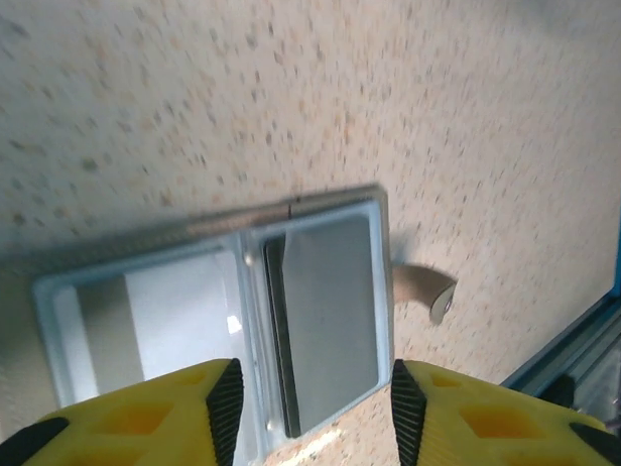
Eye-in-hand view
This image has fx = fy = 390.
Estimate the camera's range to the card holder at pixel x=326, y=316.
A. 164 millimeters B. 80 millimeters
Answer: A. 164 millimeters
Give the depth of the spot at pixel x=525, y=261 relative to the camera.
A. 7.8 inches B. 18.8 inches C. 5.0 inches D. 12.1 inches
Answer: D. 12.1 inches
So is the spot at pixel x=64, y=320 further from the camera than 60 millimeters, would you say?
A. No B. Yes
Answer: B. Yes
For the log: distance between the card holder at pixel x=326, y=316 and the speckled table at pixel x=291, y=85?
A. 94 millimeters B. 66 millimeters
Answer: A. 94 millimeters
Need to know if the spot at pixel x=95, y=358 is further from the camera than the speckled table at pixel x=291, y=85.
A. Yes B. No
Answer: B. No
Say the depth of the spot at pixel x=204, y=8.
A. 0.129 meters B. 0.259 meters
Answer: A. 0.129 meters
